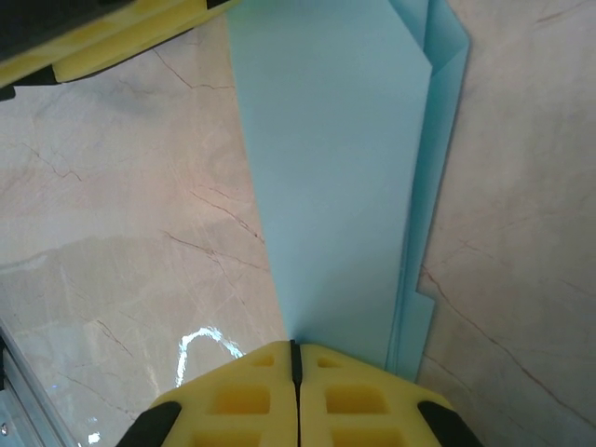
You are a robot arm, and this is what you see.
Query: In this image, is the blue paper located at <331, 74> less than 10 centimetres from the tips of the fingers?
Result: yes
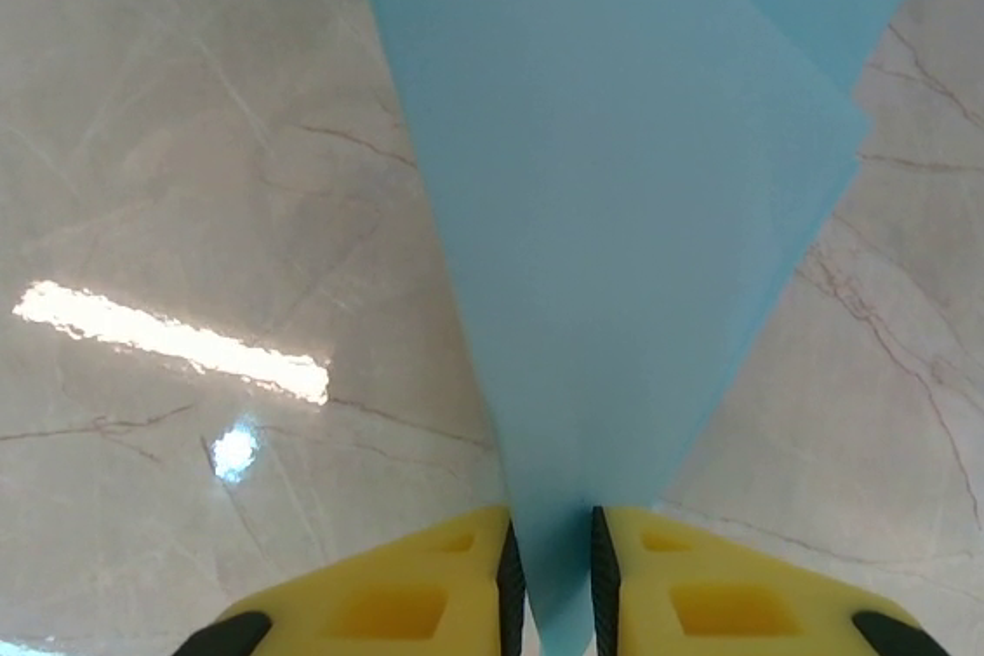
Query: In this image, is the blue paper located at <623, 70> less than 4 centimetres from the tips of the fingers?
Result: no
